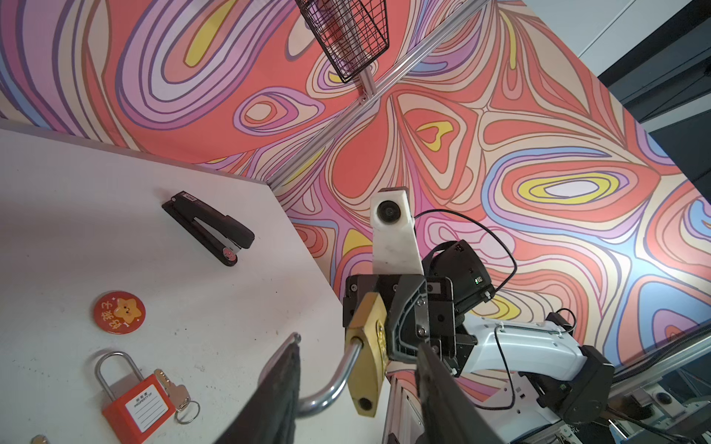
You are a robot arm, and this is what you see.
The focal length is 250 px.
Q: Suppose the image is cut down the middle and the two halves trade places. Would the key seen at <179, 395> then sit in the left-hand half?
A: no
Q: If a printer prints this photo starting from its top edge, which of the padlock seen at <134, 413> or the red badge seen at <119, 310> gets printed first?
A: the red badge
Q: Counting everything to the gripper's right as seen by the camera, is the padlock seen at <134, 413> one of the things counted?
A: no
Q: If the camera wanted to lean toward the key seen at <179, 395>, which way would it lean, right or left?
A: left
